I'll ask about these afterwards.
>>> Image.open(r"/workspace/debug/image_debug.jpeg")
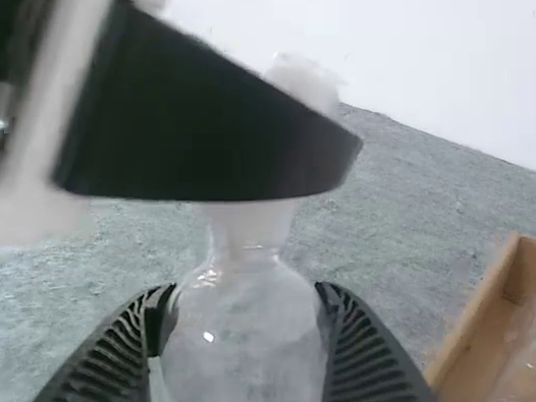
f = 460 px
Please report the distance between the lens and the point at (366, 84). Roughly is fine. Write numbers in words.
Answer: Four hundred fifty-two millimetres.
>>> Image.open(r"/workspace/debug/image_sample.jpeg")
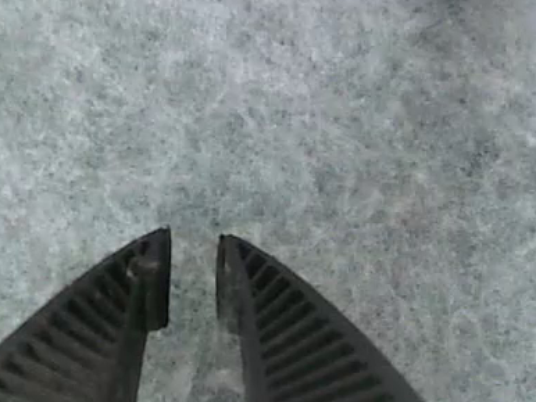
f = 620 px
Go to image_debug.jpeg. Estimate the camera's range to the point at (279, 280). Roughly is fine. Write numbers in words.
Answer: One hundred nineteen millimetres.
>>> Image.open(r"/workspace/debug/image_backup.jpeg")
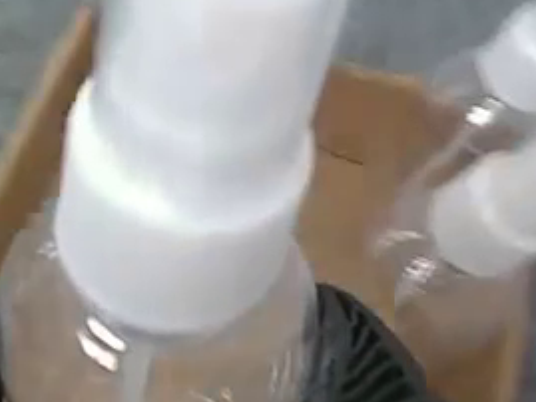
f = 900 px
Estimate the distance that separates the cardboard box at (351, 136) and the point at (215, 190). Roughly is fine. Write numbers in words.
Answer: Two hundred forty-three millimetres.
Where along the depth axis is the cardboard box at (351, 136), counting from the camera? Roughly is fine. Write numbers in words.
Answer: Three hundred seventeen millimetres.
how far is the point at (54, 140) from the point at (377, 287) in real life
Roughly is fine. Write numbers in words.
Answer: One hundred sixteen millimetres.
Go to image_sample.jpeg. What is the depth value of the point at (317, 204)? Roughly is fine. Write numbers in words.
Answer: One hundred seventy-five millimetres.
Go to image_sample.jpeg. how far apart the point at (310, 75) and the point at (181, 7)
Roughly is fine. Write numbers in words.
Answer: Forty-one millimetres.
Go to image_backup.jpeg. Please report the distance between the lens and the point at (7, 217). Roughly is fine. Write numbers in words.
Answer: Two hundred forty-eight millimetres.
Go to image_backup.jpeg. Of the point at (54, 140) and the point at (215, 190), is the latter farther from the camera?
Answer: No.
